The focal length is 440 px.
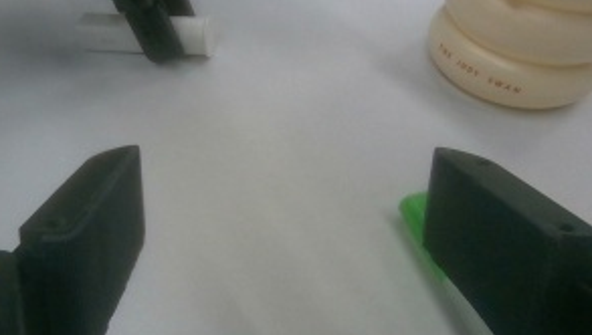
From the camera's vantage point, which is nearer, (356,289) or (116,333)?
(116,333)

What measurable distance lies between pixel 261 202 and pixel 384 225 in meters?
0.060

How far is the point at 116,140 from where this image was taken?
9.25 inches

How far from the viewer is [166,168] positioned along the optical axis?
226mm

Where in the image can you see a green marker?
(449, 289)

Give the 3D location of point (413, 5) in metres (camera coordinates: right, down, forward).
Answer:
(0.091, -0.127, 0.349)

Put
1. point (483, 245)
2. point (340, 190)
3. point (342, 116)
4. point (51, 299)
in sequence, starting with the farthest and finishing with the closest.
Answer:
point (342, 116) > point (340, 190) > point (483, 245) > point (51, 299)

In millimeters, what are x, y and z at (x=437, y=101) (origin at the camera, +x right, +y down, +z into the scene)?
(85, -41, 279)

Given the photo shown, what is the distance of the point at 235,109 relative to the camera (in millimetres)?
258

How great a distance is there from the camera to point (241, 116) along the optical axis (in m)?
0.256

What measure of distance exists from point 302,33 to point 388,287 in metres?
0.191

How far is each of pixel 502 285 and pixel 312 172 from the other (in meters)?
0.153

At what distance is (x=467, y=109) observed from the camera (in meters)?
0.275

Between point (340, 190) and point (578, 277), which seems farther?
point (340, 190)

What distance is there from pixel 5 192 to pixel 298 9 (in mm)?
237

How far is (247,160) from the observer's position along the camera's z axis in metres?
0.235

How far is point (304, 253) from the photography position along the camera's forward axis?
0.204m

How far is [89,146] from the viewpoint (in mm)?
231
